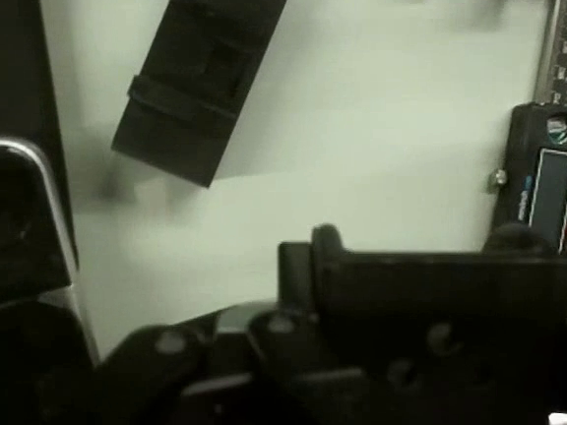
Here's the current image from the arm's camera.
Question: The spot at pixel (428, 325) and the spot at pixel (138, 303): which one is nearer to the camera?
Answer: The spot at pixel (428, 325).

Question: From where this photo was taken, how far away is the spot at pixel (365, 172)? Roughly is fine.
Answer: 28 cm.

Question: Work out how far the spot at pixel (373, 404) is from the camera's viewpoint. Roughly is fine.
Answer: 10 cm.

